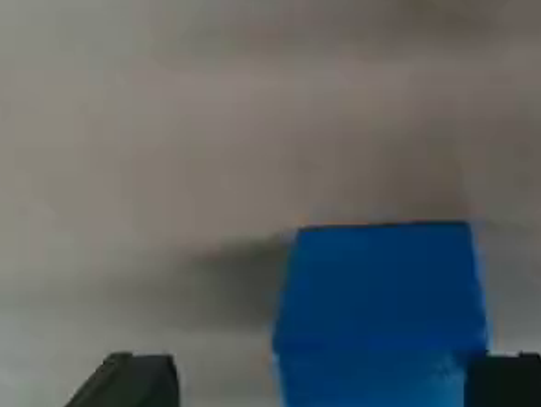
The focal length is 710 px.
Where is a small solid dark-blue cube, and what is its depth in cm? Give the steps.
Location: (381, 317)
Opposite edges: (279, 357), (484, 350)
Apparent size = √((484 - 279)² + (357 - 350)²) = 205 px
Real size ≈ 4.6 cm
Distance = focal length · real size / apparent size = 710 · 4.6 / 205 = 15.9 cm
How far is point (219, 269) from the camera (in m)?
0.210
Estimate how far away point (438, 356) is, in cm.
15.6
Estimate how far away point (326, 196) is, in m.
0.198
